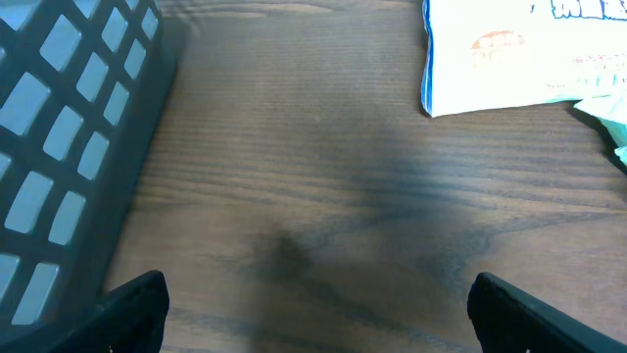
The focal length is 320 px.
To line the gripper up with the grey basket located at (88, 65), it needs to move 116 millimetres to the left.
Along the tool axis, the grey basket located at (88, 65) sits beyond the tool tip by 100 millimetres.
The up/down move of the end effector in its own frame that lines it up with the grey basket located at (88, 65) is 53 millimetres up.
